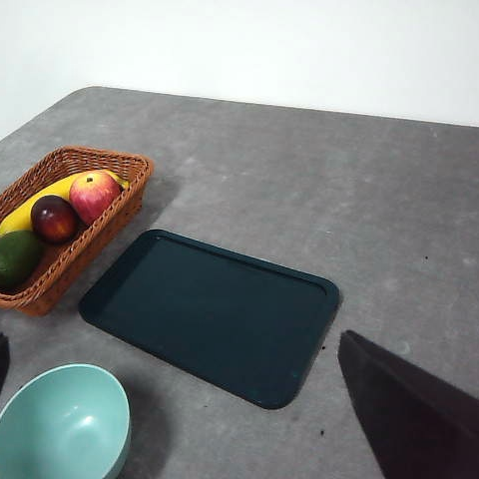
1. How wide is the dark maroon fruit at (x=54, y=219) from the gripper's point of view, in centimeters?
About 6 cm.
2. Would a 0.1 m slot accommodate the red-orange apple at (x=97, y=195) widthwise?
Yes.
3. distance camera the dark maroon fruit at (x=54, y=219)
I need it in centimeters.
About 58 cm.
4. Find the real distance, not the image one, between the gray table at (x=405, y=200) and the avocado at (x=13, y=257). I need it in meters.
About 0.50 m.
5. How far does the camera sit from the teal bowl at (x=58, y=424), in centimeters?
About 42 cm.
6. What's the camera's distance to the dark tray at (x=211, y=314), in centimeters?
About 49 cm.
